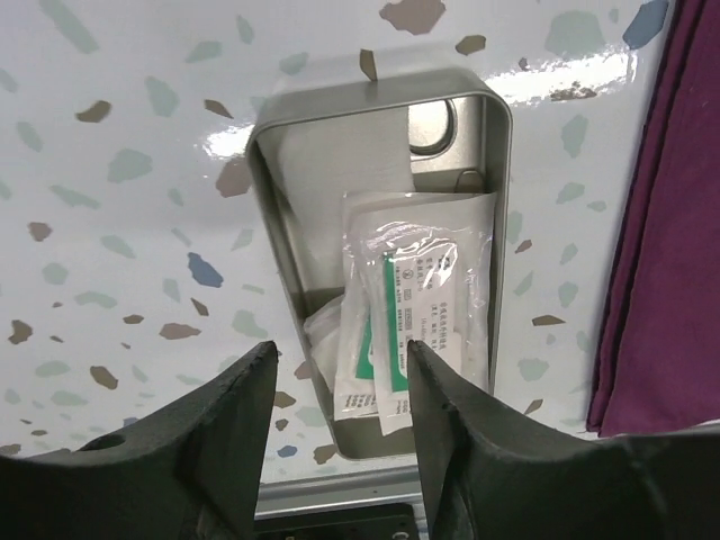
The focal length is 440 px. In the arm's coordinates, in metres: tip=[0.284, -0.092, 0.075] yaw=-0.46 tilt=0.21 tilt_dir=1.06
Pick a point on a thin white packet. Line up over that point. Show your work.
Thin white packet: at (421, 255)
Going straight down, the gripper lands at: (345, 265)
Gap right in the image ≈ 0.031 m
Gap up in the image ≈ 0.007 m
Image right, in the arm's axes = (cos(yaw), sin(yaw)) = (cos(-0.46), sin(-0.46)) = (0.896, -0.444)
Image up, in the arm's axes = (-sin(yaw), cos(yaw)) = (0.444, 0.896)
Move = gap right × image right + gap up × image up = 0.031 × (0.896, -0.444) + 0.007 × (0.444, 0.896) = (0.031, -0.007) m
New position = tip + move = (0.284, -0.092) + (0.031, -0.007) = (0.315, -0.099) m
Distance to move = √(0.031² + (-0.007)²) = 0.032 m
Lined up to begin with (within 0.02 m)? 0.032 ≥ 0.02, so no
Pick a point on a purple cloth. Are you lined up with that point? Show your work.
Purple cloth: at (656, 383)
Going straight down, the gripper lands at: (345, 265)
Gap right in the image ≈ 0.183 m
Gap up in the image ≈ -0.095 m
Image right, in the arm's axes = (cos(yaw), sin(yaw)) = (cos(-0.46), sin(-0.46)) = (0.896, -0.444)
Image up, in the arm's axes = (-sin(yaw), cos(yaw)) = (0.444, 0.896)
Move = gap right × image right + gap up × image up = 0.183 × (0.896, -0.444) + (-0.095) × (0.444, 0.896) = (0.122, -0.166) m
New position = tip + move = (0.284, -0.092) + (0.122, -0.166) = (0.406, -0.258) m
Distance to move = √(0.122² + (-0.166)²) = 0.206 m
Lined up (within 0.02 m)? 0.206 ≥ 0.02, so no
